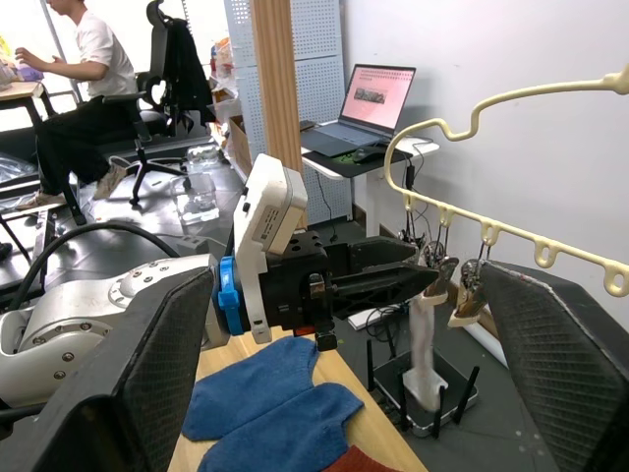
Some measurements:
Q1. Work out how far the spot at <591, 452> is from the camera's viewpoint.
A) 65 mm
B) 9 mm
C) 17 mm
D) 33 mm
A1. A

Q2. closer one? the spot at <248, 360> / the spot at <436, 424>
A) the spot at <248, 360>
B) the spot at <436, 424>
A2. A

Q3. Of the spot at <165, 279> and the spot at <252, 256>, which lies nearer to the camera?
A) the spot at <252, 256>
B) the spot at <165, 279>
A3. B

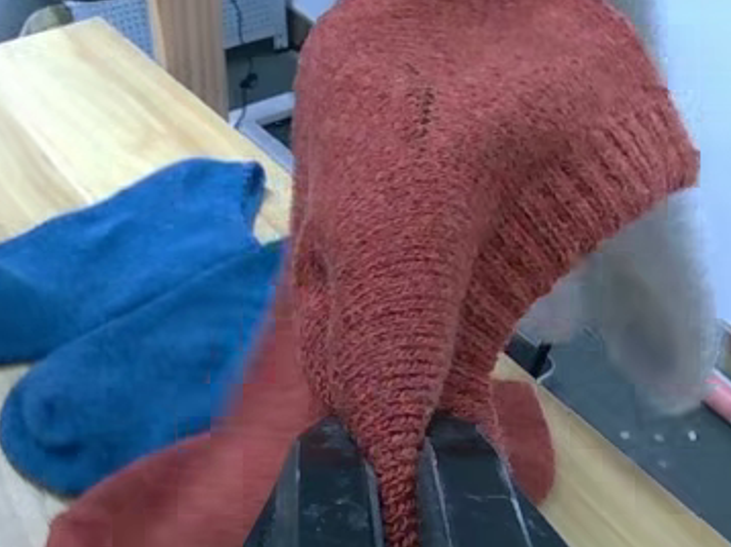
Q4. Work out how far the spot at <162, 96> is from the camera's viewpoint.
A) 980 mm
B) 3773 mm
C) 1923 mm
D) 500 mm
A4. D

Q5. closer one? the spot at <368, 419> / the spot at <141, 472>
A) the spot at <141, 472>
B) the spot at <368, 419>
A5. B

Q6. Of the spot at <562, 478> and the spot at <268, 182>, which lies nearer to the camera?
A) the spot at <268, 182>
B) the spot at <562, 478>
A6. B

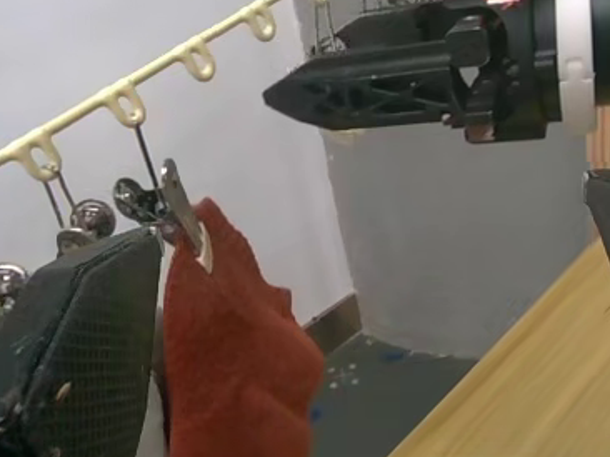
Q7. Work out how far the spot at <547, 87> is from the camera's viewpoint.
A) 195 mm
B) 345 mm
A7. A

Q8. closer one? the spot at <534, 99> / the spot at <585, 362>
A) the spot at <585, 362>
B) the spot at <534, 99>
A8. B

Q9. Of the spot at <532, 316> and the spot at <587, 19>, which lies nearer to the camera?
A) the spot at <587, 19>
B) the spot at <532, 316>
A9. A

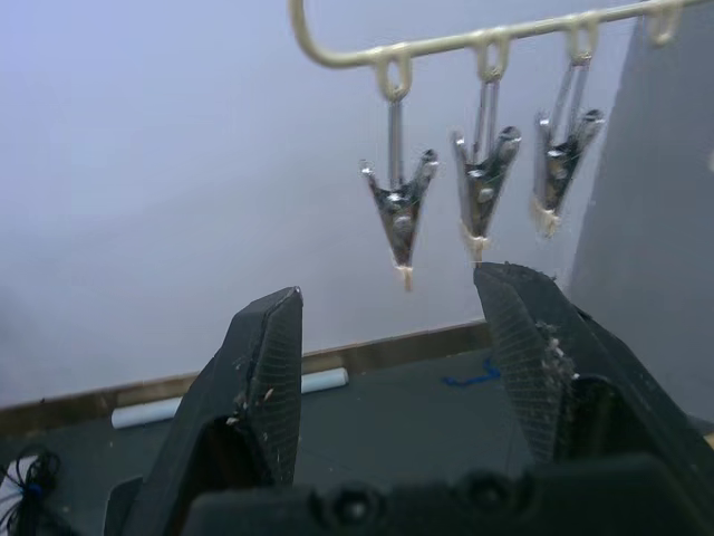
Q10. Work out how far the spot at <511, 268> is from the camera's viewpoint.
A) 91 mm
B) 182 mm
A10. A

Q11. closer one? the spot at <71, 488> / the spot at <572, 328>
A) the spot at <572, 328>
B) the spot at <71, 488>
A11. A

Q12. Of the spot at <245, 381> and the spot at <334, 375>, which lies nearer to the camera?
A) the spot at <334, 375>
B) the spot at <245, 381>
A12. B

